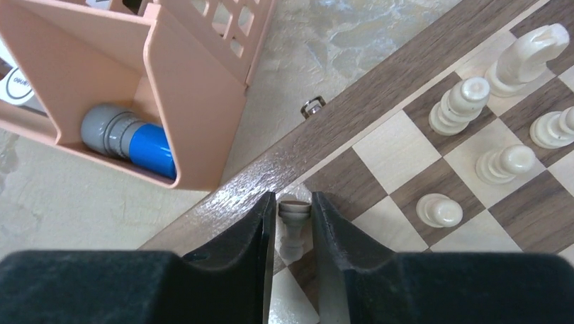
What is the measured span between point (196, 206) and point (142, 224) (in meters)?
0.060

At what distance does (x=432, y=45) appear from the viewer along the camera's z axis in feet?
0.490

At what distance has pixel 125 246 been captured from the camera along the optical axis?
0.671 feet

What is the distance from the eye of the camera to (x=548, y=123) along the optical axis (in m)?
0.123

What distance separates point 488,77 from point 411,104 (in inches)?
1.36

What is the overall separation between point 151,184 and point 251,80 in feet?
0.313

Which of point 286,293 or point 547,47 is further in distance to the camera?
point 286,293

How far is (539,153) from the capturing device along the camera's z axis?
0.429ft

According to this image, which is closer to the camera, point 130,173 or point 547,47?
point 547,47

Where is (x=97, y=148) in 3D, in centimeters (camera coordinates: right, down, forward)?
(-11.2, -0.8, 18.3)

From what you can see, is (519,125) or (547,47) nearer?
(547,47)

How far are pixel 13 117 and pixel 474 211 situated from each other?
0.871ft

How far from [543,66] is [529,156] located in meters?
0.037

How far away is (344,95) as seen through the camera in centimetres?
15.7

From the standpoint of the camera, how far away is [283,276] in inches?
5.96

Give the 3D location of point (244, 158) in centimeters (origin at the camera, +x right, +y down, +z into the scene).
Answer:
(-2.6, -0.2, 19.2)

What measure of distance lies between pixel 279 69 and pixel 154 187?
4.40 inches

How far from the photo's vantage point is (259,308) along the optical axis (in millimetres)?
82

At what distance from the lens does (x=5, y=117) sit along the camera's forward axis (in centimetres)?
19.4

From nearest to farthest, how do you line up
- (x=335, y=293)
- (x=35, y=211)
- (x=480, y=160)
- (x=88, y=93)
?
1. (x=335, y=293)
2. (x=480, y=160)
3. (x=88, y=93)
4. (x=35, y=211)

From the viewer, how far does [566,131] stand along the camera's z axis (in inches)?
4.48

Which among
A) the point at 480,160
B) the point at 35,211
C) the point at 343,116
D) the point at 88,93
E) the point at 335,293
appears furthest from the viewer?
the point at 35,211

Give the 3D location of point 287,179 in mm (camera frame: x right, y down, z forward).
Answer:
(0, 9, 158)
